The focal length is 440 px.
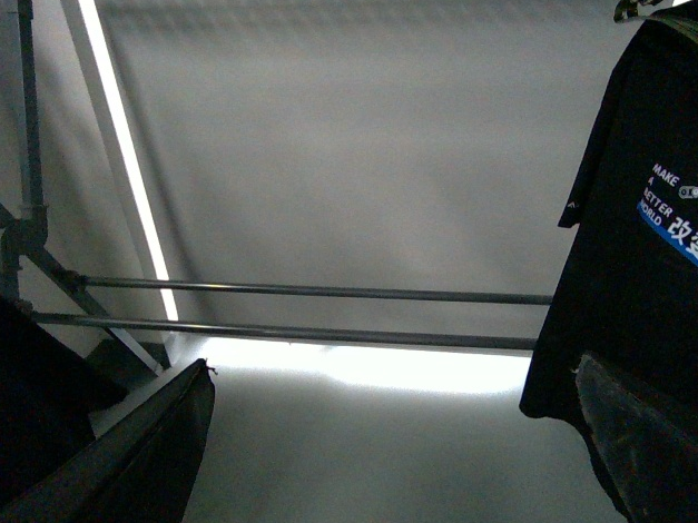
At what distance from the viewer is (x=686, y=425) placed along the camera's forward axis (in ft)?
0.241

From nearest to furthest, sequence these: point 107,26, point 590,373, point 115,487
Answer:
point 115,487, point 590,373, point 107,26

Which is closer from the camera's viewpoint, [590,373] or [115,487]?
[115,487]

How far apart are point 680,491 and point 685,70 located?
64.1 centimetres

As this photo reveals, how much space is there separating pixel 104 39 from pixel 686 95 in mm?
1254

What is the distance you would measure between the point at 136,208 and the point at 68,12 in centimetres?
52.0

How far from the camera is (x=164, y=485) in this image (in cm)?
7.6

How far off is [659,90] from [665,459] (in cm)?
67.8

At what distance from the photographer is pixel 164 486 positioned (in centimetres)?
7.6

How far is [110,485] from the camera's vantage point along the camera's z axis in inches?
2.44

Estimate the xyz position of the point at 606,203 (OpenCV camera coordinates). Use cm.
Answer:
(40.0, -9.1, 68.6)

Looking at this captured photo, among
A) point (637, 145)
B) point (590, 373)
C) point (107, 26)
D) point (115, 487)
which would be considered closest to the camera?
point (115, 487)

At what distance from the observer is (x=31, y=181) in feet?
3.285

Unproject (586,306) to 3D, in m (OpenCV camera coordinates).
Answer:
(0.403, 0.077, 0.749)

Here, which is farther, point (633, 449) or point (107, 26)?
point (107, 26)

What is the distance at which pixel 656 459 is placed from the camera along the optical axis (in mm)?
77

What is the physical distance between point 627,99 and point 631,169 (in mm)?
99

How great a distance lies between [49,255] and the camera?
104.9 cm

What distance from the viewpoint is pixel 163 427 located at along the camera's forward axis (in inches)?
2.94

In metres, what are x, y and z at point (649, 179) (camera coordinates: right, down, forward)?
(0.426, -0.116, 0.626)

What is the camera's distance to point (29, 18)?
3.131 ft

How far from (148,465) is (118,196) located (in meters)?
1.424
